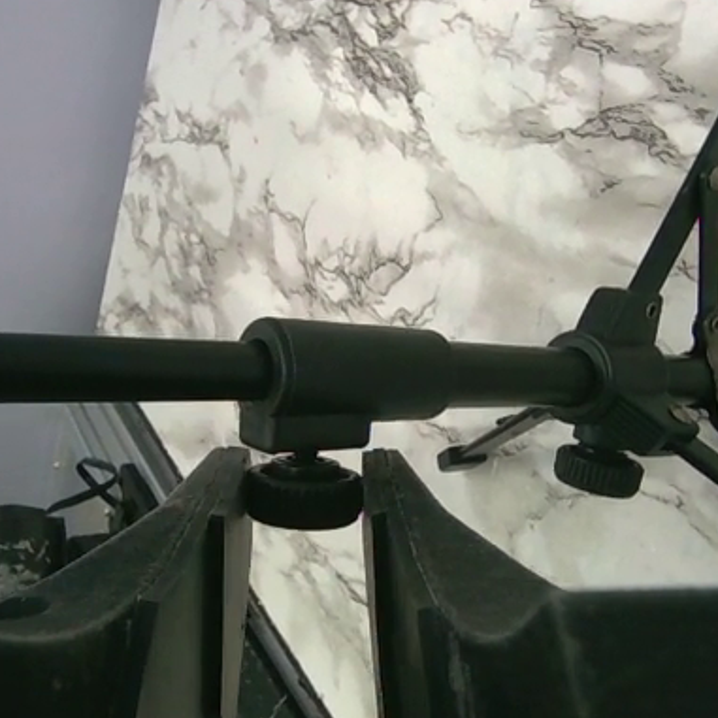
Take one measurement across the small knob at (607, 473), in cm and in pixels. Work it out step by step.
Real span ≈ 2.2 cm
Opposite edges: (554, 462), (640, 480)
Apparent span = √((640 − 554)² + (480 − 462)²) = 88 px
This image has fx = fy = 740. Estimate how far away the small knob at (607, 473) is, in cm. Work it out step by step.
Depth = focal length × real span / apparent span = 740 × 2.2 / 88 = 18.5 cm
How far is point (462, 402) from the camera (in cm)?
15.1
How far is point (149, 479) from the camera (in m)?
0.577
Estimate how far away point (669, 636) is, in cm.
3.2
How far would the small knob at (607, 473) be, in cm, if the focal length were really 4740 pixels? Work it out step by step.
Depth = focal length × real span / apparent span = 4740 × 2.2 / 88 = 118.5 cm
